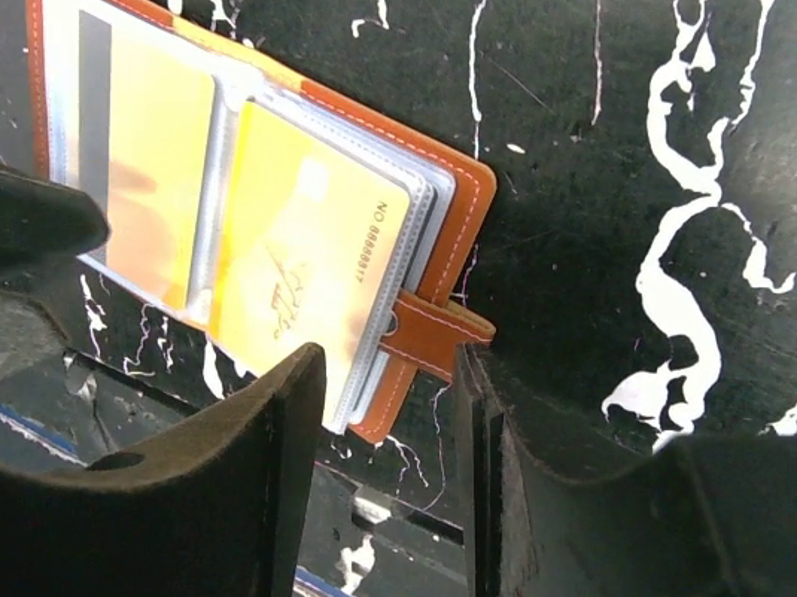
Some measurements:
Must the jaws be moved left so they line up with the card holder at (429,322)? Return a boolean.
False

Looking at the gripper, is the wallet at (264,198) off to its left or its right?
left

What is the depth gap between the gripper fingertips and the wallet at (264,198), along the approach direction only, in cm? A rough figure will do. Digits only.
4

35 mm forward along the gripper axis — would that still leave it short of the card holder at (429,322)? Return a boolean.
False

